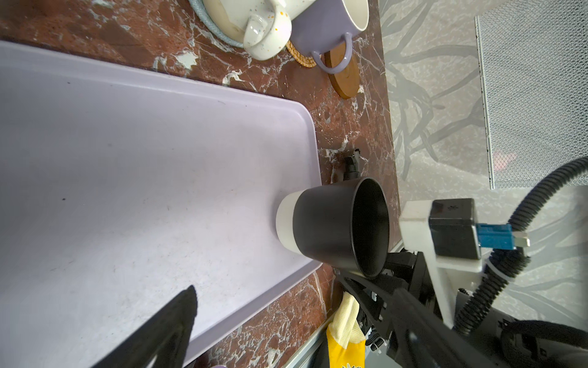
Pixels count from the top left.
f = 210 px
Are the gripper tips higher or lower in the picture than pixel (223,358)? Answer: The gripper tips are higher in the picture.
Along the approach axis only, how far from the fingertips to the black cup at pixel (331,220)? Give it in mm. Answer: About 89 mm along the axis.
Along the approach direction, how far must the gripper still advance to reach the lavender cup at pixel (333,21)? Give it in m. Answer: Around 0.247 m forward.
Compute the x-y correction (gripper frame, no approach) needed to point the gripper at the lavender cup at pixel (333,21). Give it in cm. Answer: In the gripper's own frame, pointing the fingers straight at the lavender cup at pixel (333,21) calls for a shift of 5.4 cm to the right and 14.0 cm up.
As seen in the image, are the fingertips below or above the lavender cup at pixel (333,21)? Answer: The fingertips appear below the lavender cup at pixel (333,21) in the image.
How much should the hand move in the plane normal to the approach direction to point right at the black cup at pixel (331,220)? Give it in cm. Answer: The sideways and vertical offset from the gripper's axis to the black cup at pixel (331,220) is 3.6 cm to the right and 2.2 cm down.
